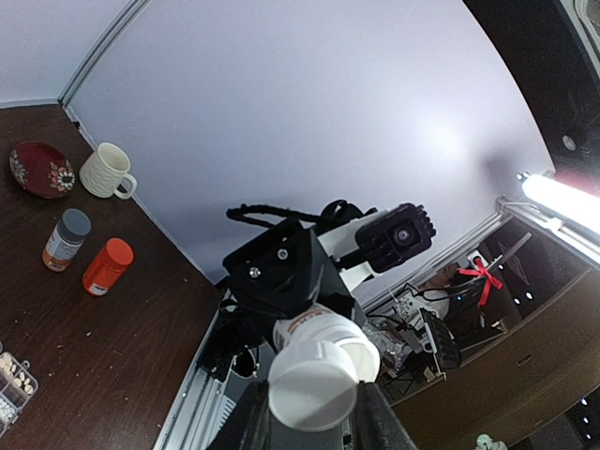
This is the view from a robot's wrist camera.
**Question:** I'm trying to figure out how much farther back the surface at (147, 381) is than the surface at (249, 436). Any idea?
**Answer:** Taking the surface at (249, 436) as the reference, the surface at (147, 381) is farther away by 15.0 in.

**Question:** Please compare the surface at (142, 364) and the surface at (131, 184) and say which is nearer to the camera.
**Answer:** The nearer to the camera, of the surface at (142, 364) and the surface at (131, 184), is the surface at (142, 364).

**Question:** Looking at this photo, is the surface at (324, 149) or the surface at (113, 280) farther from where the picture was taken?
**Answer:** Of the surface at (324, 149) and the surface at (113, 280), the more distant from the viewpoint is the surface at (324, 149).

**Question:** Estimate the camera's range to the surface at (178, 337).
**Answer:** The surface at (178, 337) sits 22.6 in from the camera.

